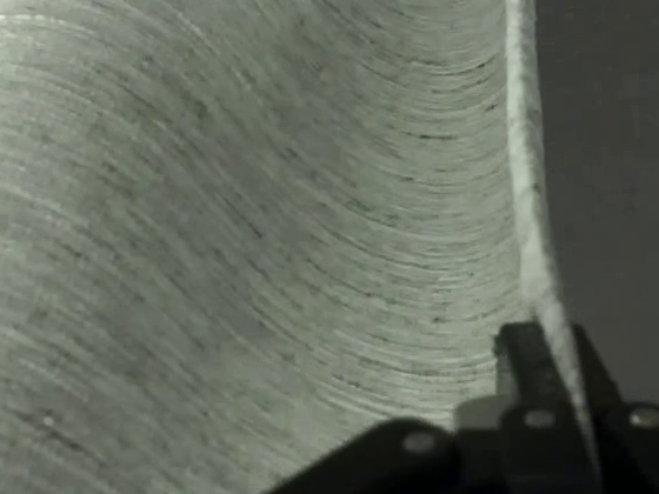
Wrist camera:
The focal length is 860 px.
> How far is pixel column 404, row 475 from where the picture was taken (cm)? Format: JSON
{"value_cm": 11.2}
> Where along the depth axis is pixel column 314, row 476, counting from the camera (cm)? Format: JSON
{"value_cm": 11.2}
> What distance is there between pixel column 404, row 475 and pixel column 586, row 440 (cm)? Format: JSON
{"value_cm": 2.9}
